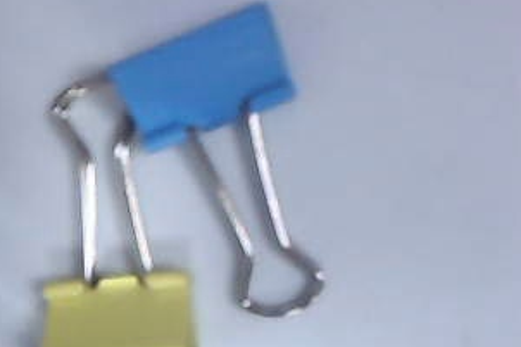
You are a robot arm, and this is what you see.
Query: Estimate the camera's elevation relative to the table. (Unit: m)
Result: It's 0.128 m up.
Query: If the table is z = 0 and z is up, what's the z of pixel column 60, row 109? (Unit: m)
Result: Its height is 0.000 m.
